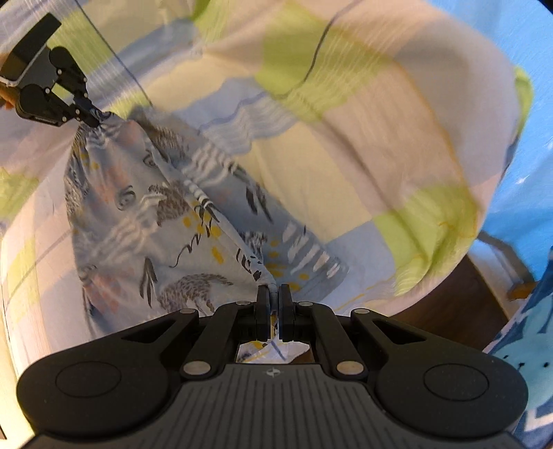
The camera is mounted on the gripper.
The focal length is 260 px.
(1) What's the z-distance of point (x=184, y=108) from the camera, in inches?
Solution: 13.2 inches, roughly.
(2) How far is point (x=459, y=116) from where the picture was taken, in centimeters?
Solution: The depth is 14.7 centimeters.
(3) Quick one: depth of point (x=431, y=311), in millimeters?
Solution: Point (x=431, y=311) sits about 587 millimeters away.
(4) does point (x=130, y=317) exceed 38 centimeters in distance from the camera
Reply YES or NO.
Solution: NO
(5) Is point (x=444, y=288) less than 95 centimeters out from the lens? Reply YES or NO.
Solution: YES
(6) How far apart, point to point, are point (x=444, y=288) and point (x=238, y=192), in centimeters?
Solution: 63.3 centimeters
